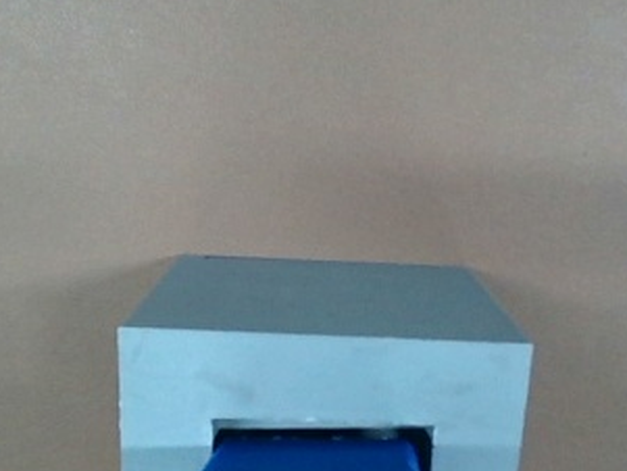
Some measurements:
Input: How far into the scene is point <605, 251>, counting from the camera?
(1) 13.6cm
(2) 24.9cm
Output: 2
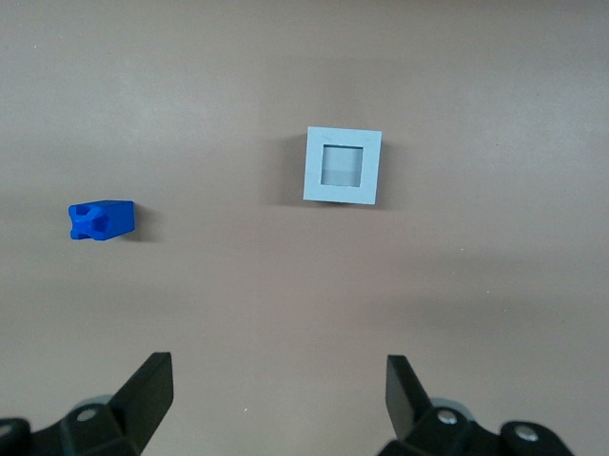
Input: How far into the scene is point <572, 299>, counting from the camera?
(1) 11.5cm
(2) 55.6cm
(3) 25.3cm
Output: 2
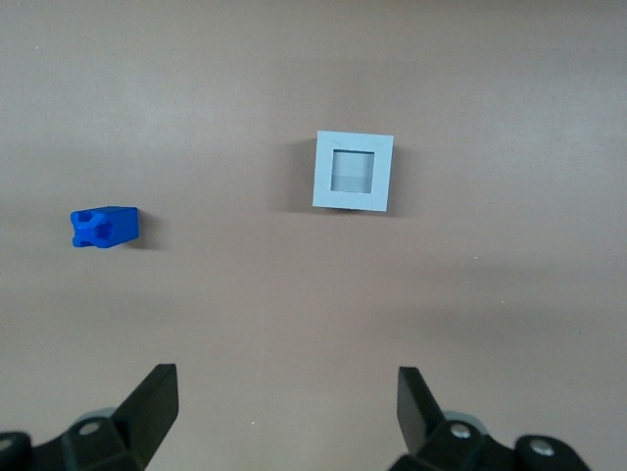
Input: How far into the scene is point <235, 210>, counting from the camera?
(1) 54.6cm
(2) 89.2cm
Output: 1
